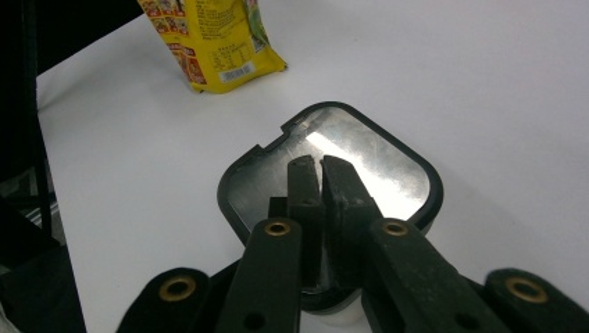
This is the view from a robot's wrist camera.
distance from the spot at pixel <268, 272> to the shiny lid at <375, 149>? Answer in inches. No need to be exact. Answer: ~3in.
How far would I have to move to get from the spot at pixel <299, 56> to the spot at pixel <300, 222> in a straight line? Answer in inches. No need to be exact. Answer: ~10in.
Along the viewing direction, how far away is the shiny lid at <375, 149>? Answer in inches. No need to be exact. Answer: ~4in.
